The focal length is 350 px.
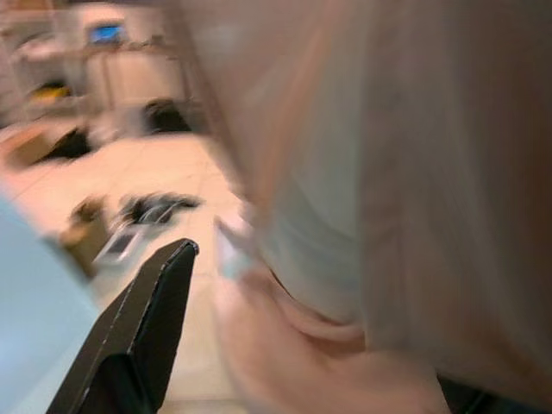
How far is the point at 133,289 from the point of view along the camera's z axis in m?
0.083

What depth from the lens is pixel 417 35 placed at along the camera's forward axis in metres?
0.075

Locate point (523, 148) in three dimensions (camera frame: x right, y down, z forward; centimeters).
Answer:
(5.1, -1.2, 7.2)

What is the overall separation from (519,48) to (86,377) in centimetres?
10.2

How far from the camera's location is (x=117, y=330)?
71 mm

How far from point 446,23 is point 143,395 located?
9.9cm

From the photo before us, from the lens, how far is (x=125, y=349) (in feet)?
0.218

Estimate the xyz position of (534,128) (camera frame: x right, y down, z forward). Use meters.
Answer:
(0.052, -0.016, 0.071)

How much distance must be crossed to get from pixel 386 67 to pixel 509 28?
2.4cm

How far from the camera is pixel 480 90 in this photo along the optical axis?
73mm

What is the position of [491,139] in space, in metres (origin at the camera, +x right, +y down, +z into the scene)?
(0.045, -0.014, 0.074)

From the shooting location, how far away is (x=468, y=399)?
82 millimetres

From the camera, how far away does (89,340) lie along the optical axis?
7.2 cm

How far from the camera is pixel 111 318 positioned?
75mm

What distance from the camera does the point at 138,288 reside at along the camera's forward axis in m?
0.082
